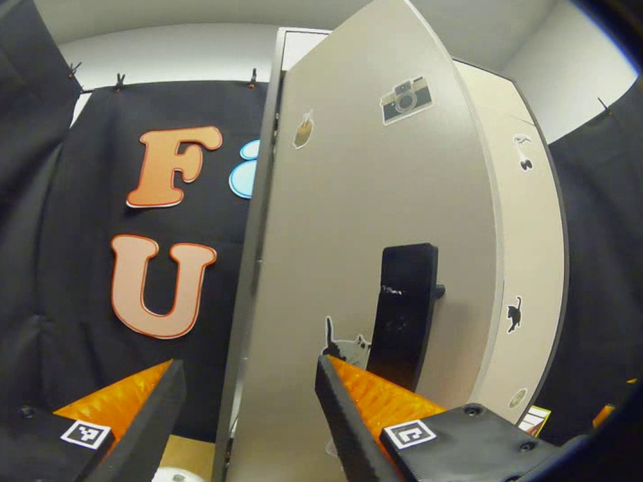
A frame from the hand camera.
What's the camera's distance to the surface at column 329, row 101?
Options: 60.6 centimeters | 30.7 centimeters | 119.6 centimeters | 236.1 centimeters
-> 30.7 centimeters
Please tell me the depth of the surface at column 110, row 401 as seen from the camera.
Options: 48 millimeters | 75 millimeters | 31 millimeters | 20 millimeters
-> 75 millimeters
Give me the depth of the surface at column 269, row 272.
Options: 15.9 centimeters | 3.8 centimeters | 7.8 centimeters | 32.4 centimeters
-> 32.4 centimeters
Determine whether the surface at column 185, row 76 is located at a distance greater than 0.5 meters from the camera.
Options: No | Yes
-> Yes
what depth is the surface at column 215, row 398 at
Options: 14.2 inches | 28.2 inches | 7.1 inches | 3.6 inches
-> 28.2 inches
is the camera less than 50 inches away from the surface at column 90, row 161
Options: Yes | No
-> Yes
